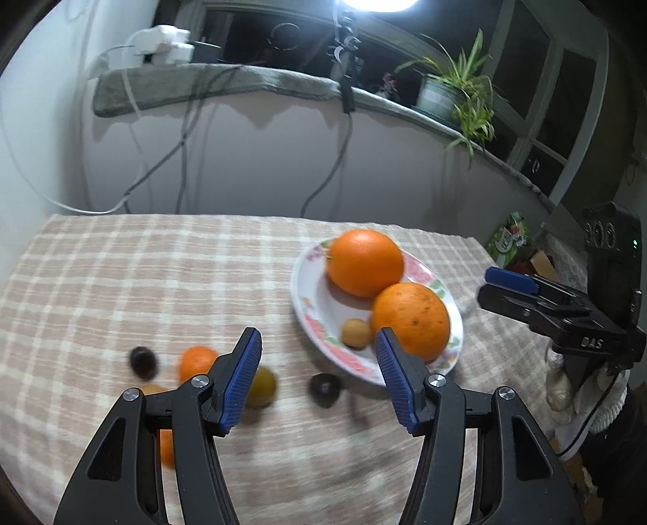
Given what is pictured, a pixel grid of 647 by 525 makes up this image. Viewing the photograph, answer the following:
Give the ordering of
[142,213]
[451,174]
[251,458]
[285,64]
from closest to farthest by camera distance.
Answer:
[251,458] < [285,64] < [142,213] < [451,174]

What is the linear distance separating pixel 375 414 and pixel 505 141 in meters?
2.036

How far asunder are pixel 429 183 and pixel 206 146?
0.489 m

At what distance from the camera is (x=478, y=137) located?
1.098ft

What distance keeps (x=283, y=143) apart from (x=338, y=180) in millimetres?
139

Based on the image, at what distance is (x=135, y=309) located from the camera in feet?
0.567

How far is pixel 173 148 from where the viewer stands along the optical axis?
0.340m

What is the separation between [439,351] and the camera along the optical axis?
0.178m

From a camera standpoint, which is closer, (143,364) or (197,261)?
(143,364)

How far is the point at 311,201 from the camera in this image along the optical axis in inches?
19.66

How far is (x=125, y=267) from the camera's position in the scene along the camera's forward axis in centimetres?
19.8

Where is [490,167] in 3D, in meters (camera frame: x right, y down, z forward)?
(0.477, -0.279, 0.528)

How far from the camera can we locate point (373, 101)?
366 millimetres

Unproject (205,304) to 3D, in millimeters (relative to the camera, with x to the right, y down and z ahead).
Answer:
(-100, 32, 202)

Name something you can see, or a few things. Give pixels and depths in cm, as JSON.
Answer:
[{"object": "small tan fruit", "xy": [356, 333], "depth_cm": 19.4}, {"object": "green packet", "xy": [508, 238], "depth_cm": 68.2}, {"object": "potted plant", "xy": [457, 97], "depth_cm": 40.4}, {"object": "green fruit", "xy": [262, 387], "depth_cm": 14.4}, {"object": "dark fruit", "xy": [324, 389], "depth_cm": 15.9}, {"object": "flowered white plate", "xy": [313, 319], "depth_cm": 19.3}]

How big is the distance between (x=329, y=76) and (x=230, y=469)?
1.744 ft

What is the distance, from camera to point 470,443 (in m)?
0.152

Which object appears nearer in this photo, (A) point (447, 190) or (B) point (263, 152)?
(B) point (263, 152)
